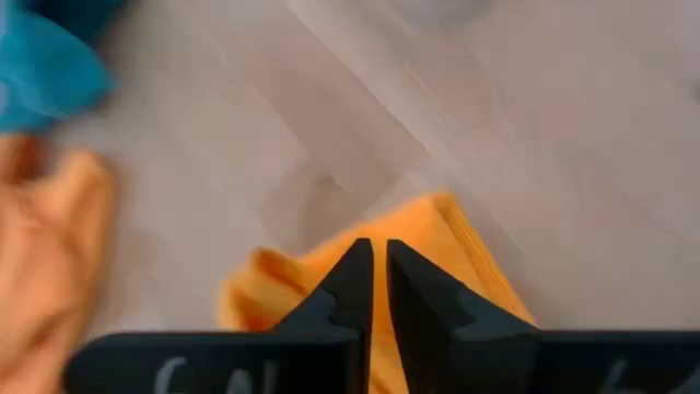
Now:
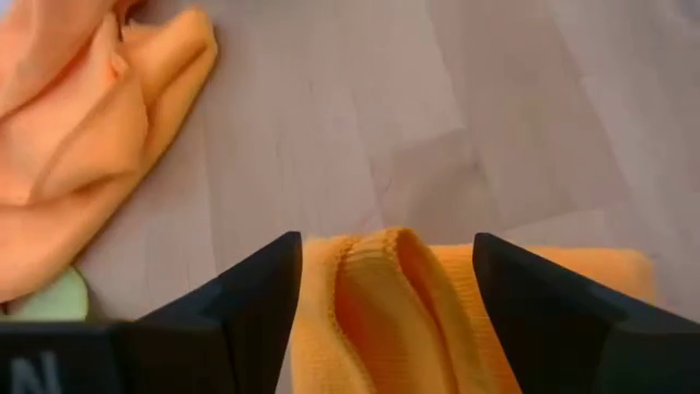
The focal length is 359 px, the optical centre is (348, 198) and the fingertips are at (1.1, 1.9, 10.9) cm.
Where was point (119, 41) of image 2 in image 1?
[28, 206]
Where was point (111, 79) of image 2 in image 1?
[27, 239]
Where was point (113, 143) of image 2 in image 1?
[48, 291]
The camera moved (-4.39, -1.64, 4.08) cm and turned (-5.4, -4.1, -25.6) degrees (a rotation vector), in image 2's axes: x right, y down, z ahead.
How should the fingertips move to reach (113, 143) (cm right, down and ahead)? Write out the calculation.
In image 1: (48, 291)
Lens distortion: small, but the point shifts too little to triangulate reliably
Depth ~ 19.1 cm
Right of the camera ~ -12.7 cm
Down from the camera ~ -3.0 cm
From the fingertips = (right, down, depth) - fingertips = (-12.7, -3.0, 19.1) - (1.1, 1.9, 10.9) = (-13.8, -4.9, 8.2) cm
Between the fingers? no
